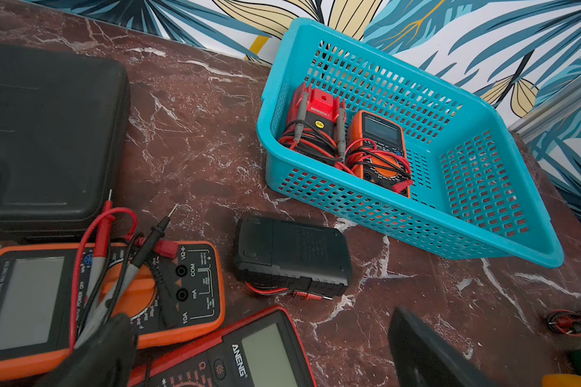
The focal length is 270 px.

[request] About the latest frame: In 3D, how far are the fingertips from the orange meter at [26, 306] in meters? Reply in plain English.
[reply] Around 0.191m, I'd say.
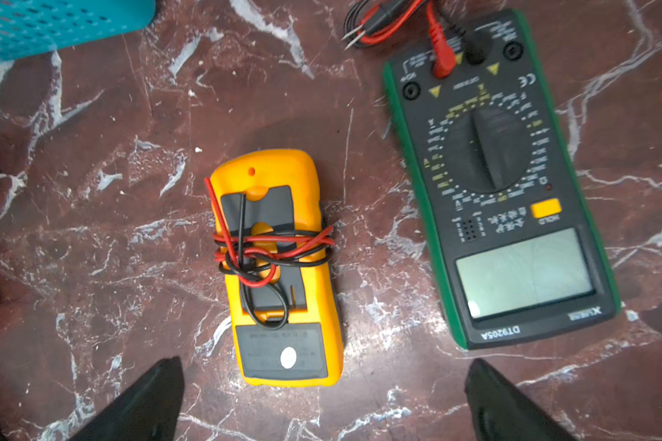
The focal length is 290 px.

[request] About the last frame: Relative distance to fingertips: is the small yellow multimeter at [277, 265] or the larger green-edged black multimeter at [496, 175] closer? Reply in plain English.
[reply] Pretty sure it's the small yellow multimeter.
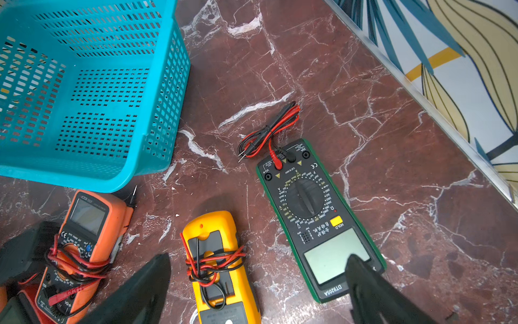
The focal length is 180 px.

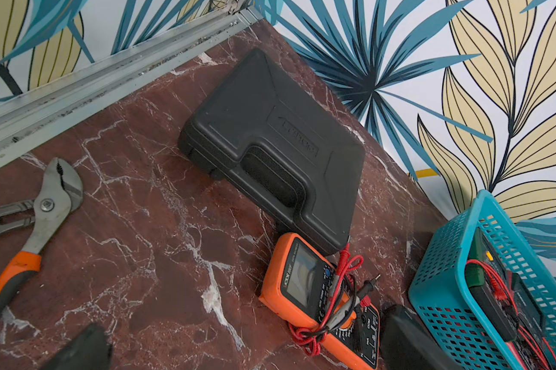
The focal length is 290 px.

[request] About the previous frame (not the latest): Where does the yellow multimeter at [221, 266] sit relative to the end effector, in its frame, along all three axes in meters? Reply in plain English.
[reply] 0.040m to the left, 0.111m down and 0.075m forward, gripper frame.
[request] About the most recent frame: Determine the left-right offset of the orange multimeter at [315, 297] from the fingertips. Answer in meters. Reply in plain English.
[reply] About 0.074m to the right.
